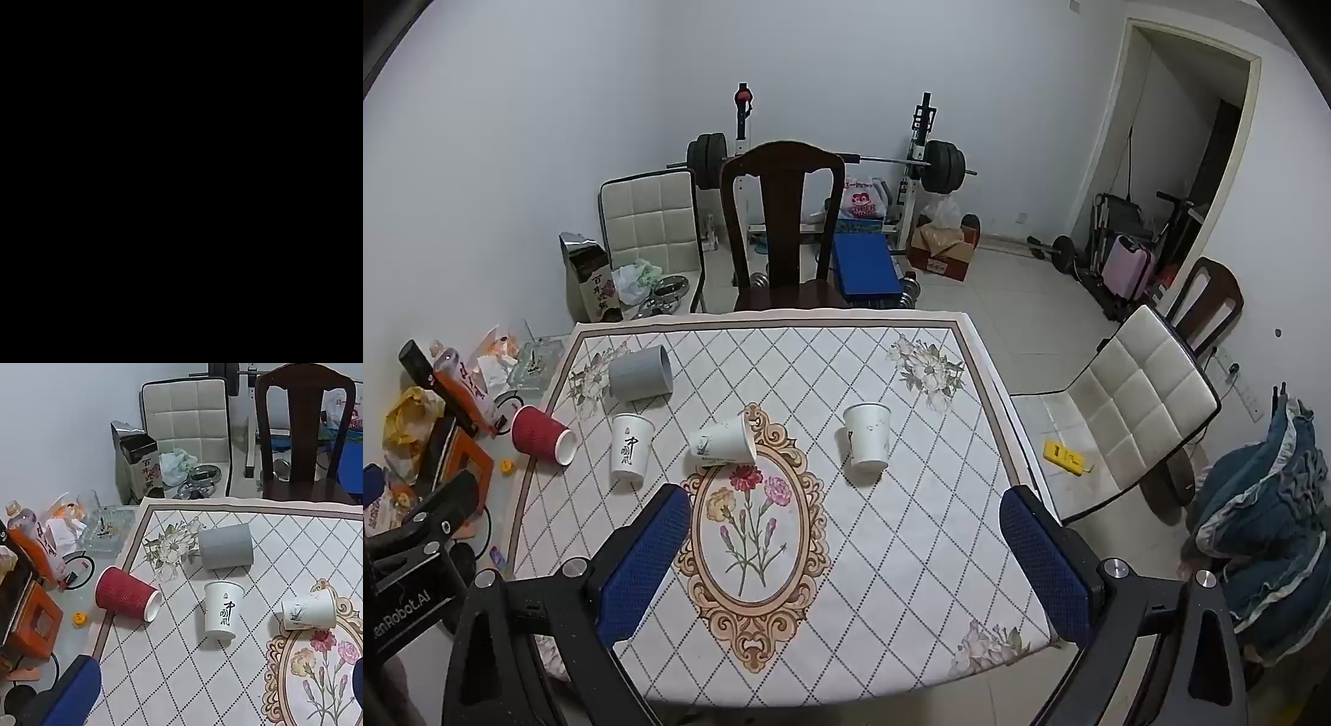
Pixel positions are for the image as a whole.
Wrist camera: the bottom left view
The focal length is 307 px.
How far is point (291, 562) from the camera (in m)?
0.63
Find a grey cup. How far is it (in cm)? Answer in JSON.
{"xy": [226, 546], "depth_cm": 57.9}
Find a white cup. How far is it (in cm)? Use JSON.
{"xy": [308, 612], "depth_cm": 49.5}
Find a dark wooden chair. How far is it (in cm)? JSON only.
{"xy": [303, 429], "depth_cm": 115.2}
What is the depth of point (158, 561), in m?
0.66
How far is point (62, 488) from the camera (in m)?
0.81
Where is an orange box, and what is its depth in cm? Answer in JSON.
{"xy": [33, 622], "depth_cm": 48.2}
